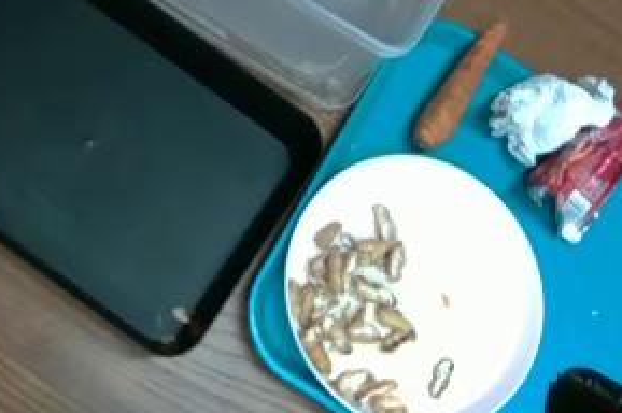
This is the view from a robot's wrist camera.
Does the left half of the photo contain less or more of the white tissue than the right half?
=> Less.
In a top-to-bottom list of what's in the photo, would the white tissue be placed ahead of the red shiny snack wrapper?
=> Yes.
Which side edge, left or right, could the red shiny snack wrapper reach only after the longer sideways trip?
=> Left.
